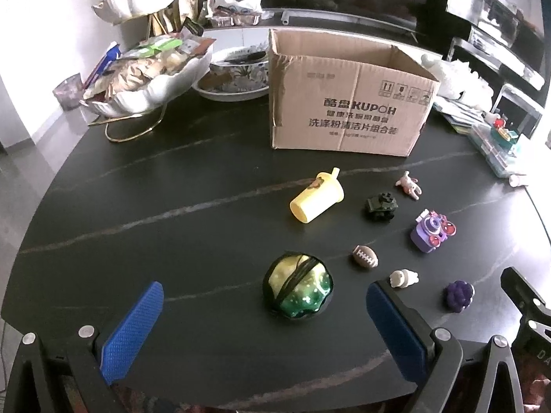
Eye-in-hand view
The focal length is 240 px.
Which one would be bigger if you held them side by side, the cardboard box located at (340, 92) or the yellow cup?
Answer: the cardboard box
Vertically in the image, from the yellow cup to the cardboard box located at (340, 92): up or down?
Answer: up
